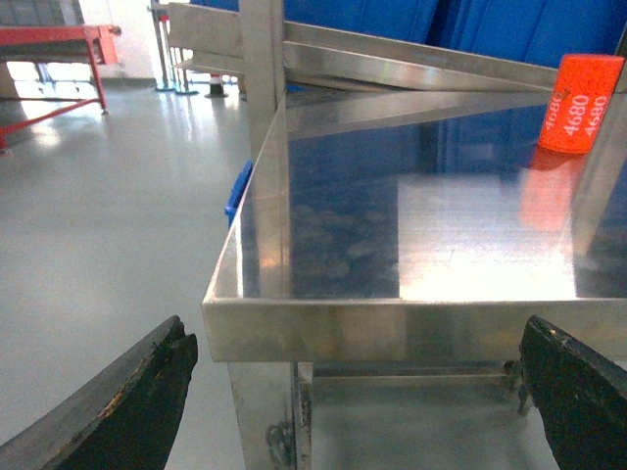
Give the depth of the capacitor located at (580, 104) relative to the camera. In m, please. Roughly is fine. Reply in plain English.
The estimated depth of the capacitor located at (580, 104) from the camera is 0.36m.

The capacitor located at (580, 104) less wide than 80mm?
Yes.

